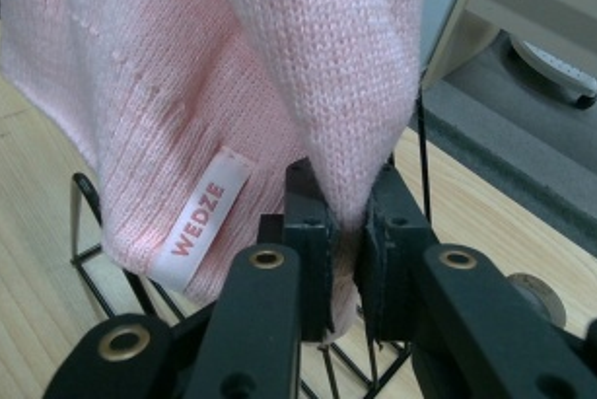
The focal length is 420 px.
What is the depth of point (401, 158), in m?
0.396
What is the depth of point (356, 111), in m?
0.084
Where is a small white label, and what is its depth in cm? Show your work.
Position in the image: (207, 209)
Edges: (163, 284), (238, 154)
Apparent span = sqrt((238 - 163)^2 + (284 - 154)^2) = 150 px
Actual span: about 4.8 cm
Depth = focal length * actual span / apparent span = 420 * 4.8 / 150 = 13.4 cm
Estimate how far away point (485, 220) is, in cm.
36.1
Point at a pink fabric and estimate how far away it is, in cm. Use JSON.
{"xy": [193, 43], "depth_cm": 11.4}
